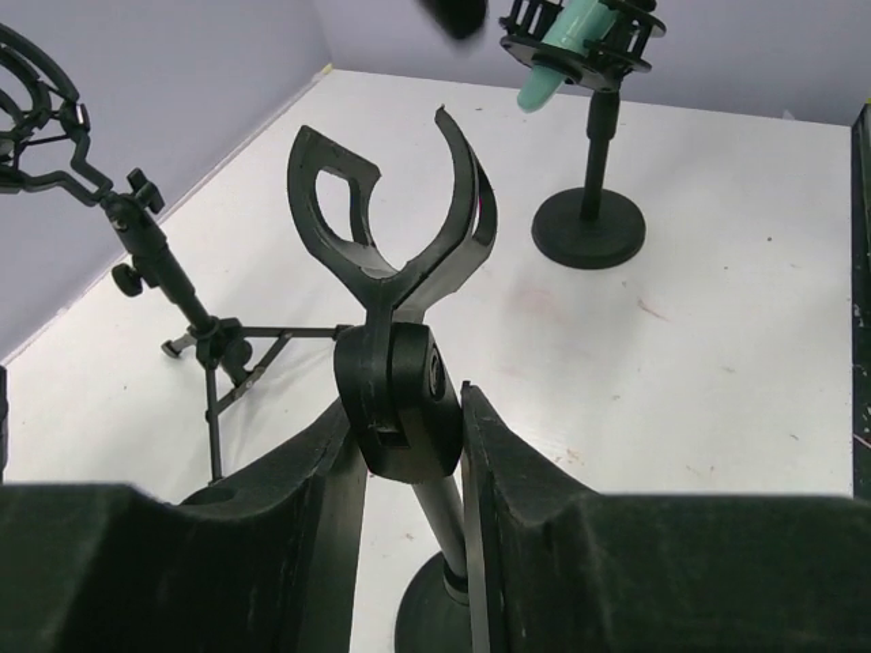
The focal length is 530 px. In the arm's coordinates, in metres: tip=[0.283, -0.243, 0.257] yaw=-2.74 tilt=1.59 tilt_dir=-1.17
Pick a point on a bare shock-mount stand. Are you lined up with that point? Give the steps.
Bare shock-mount stand: at (219, 339)
Spot straight below the gripper: (416, 400)
Error right in the image ~ -0.178 m
Error up in the image ~ 0.170 m
Image right, in the arm's axes = (cos(yaw), sin(yaw)) = (cos(-2.74), sin(-2.74)) = (-0.920, -0.391)
Image up, in the arm's axes = (-sin(yaw), cos(yaw)) = (0.391, -0.920)
Move = error right * image right + error up * image up = -0.178 * (-0.920, -0.391) + 0.170 * (0.391, -0.920) = (0.230, -0.087) m
New position = tip + move = (0.283, -0.243) + (0.230, -0.087) = (0.513, -0.330) m
Distance to move = sqrt(0.230**2 + (-0.087)**2) = 0.246 m
Lined up (within 0.02 m)? 0.246 >= 0.02, so no
